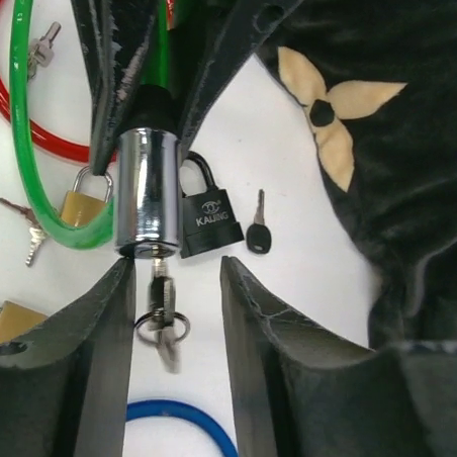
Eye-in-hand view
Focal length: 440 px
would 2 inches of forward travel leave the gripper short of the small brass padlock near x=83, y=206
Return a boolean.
True
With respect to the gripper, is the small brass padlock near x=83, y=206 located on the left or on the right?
left
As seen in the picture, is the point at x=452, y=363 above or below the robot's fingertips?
Below
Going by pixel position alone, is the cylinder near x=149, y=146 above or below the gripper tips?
Above
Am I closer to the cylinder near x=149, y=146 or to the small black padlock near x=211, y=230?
cylinder
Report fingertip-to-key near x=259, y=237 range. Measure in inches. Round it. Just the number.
11
